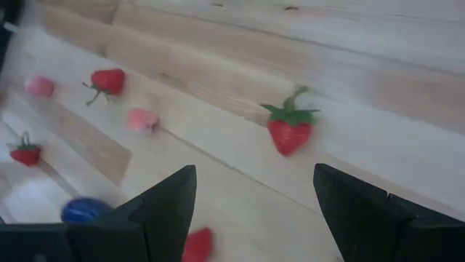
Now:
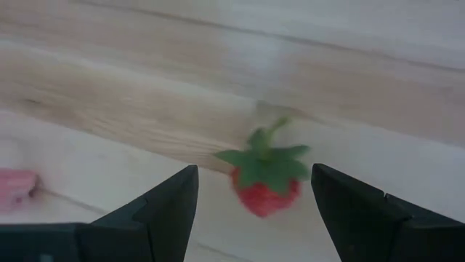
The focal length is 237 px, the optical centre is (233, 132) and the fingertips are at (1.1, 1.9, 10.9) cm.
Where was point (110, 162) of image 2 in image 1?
[201, 114]
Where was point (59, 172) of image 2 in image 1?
[170, 117]
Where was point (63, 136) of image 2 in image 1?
[178, 96]
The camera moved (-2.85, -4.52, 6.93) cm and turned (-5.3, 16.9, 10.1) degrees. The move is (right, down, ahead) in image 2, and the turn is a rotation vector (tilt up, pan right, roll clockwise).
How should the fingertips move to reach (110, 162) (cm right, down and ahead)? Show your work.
In image 1: (201, 114)
Lens distortion: small
Without the rotation = (201, 114) rotated by (5.3, -16.9, -10.1) degrees = (119, 102)
Shift in y = 102 - 162 = -60 px
Pixels from centre = 102 - 132 = -30 px
Depth = (focal length * move down - pixels from centre * move ahead) / shift = (237 * (-4.52) - (-30) * 6.93) / (-60) = (-1071.24 - (-207.9)) / (-60) = -863.34 / (-60) = 14.4 cm
Right of the camera = (x - centre x) * depth / focal length = (110 - 233) * 14.4 / 237 = -7.5 cm
Down from the camera = (y - centre y) * depth / focal length = (162 - 132) * 14.4 / 237 = 1.8 cm
Offset = (right, down, depth) - fingertips = (-7.5, 1.8, 14.4) - (1.1, 1.9, 10.9) = (-8.6, -0.1, 3.5) cm
Between the fingers? no
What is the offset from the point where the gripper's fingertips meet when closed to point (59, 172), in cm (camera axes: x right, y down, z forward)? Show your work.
In image 1: (170, 117)
Lens distortion: small
Without the rotation = (170, 117) rotated by (5.3, -16.9, -10.1) degrees = (81, 111)
Shift in y = 111 - 172 = -61 px
Pixels from centre = 111 - 132 = -21 px
Depth = (focal length * move down - pixels from centre * move ahead) / shift = (237 * (-4.52) - (-21) * 6.93) / (-61) = (-1071.24 - (-145.53)) / (-61) = -925.71 / (-61) = 15.2 cm
Right of the camera = (x - centre x) * depth / focal length = (59 - 233) * 15.2 / 237 = -11.2 cm
Down from the camera = (y - centre y) * depth / focal length = (172 - 132) * 15.2 / 237 = 2.6 cm
Offset = (right, down, depth) - fingertips = (-11.2, 2.6, 15.2) - (1.1, 1.9, 10.9) = (-12.3, 0.7, 4.3) cm
Between the fingers? no
